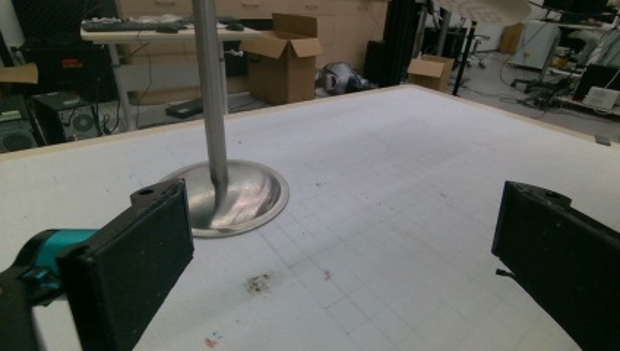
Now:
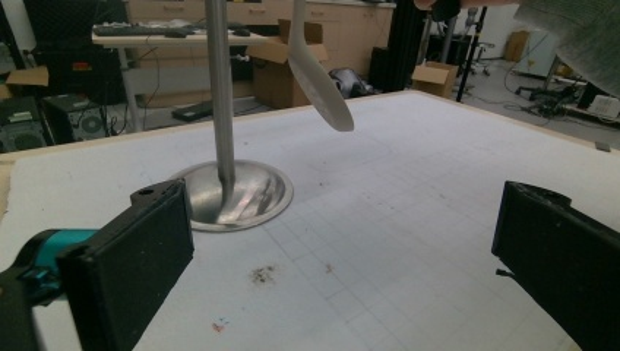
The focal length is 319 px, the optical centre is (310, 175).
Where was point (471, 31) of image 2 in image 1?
[467, 23]
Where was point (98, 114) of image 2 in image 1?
[90, 112]
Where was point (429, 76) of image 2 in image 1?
[424, 70]
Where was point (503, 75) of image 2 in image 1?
[499, 67]
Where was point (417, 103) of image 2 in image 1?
[414, 97]
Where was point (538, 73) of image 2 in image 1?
[534, 66]
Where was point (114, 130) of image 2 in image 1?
[107, 128]
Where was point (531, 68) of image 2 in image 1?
[526, 60]
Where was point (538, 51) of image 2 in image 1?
[534, 43]
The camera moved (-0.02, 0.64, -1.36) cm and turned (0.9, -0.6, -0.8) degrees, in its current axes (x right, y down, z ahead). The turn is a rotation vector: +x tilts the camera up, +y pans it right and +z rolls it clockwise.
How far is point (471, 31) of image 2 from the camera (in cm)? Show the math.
In image 1: (467, 23)
Lens distortion: small
Corrected for the turn = (467, 23) rotated by (-0.9, 0.6, 0.8) degrees = (472, 31)
Parallax in x = 472 - 471 = 1 px, too small to triangulate
Estimated depth: about 343.6 cm
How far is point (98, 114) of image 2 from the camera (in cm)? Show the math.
In image 1: (90, 112)
Lens distortion: small
Corrected for the turn = (90, 112) rotated by (-0.9, 0.6, 0.8) degrees = (96, 115)
Parallax in x = 96 - 98 = -2 px, too small to triangulate
Estimated depth: about 154.5 cm
